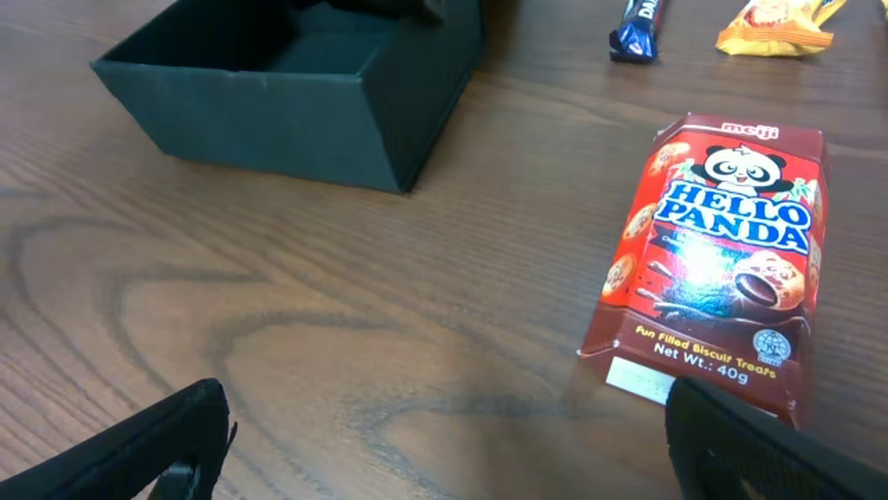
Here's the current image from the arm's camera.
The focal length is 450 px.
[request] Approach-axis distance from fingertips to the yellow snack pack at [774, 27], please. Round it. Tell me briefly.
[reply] To be level with the yellow snack pack at [774, 27], the gripper must still advance 25cm.
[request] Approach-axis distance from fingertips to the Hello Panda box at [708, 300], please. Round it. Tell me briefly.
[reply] To be level with the Hello Panda box at [708, 300], the gripper must still advance 7cm.
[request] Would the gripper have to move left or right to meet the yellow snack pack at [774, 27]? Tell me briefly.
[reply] With the gripper as reference, the yellow snack pack at [774, 27] sits to the right.
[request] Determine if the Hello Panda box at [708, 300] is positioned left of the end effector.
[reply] no
